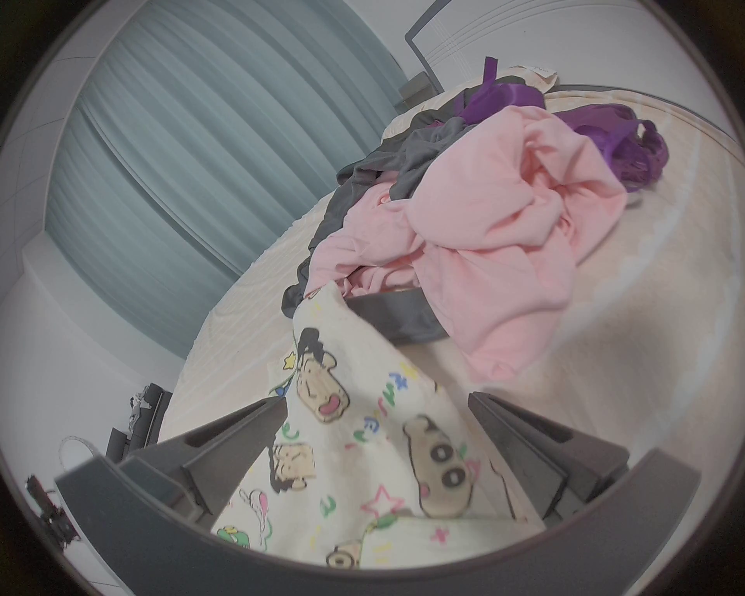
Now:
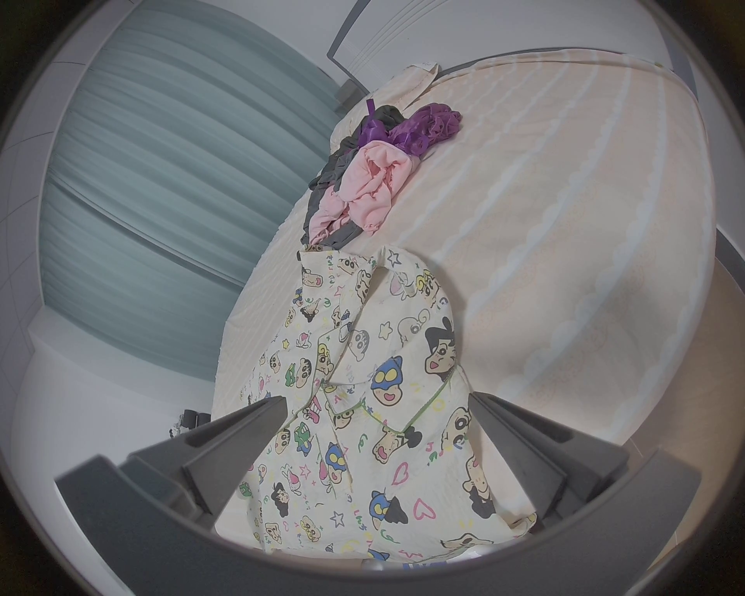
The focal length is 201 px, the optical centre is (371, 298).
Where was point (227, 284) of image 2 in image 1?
[222, 267]
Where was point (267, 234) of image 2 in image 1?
[280, 227]
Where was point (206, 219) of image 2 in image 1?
[217, 190]
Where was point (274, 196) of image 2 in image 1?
[301, 186]
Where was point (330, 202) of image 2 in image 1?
[371, 221]
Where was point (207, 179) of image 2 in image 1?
[229, 145]
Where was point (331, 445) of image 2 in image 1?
out of view
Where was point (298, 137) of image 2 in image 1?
[346, 125]
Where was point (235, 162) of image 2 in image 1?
[266, 133]
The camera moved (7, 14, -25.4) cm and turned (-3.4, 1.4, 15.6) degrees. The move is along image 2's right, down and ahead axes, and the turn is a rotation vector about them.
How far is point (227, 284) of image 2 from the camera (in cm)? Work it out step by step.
In image 1: (222, 267)
Lens distortion: too large to triangulate
Depth ≈ 151.8 cm
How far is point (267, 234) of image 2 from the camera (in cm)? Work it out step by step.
In image 1: (280, 227)
Lens distortion: too large to triangulate
Depth ≈ 146.0 cm
